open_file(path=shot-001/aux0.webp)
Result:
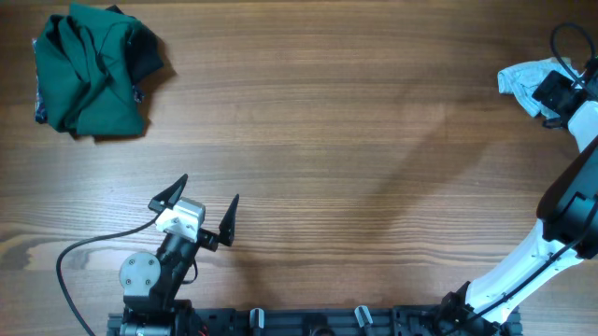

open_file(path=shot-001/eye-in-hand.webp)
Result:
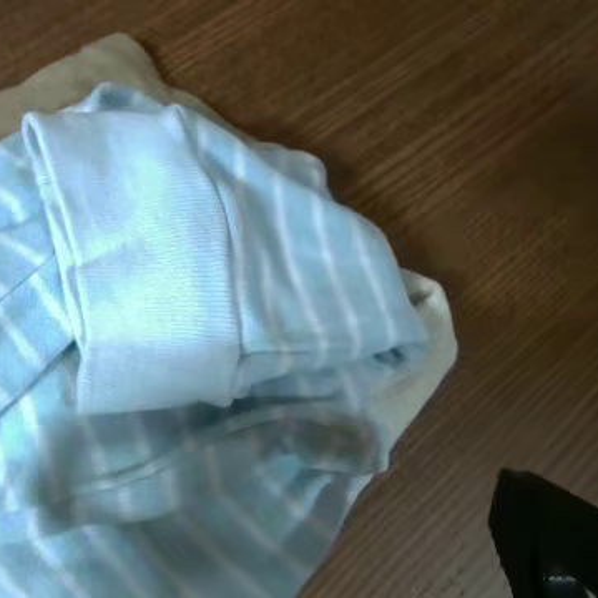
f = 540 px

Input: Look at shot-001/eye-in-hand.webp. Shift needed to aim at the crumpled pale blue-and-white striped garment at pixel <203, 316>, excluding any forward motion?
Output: Left by 0.9 centimeters and up by 1.8 centimeters
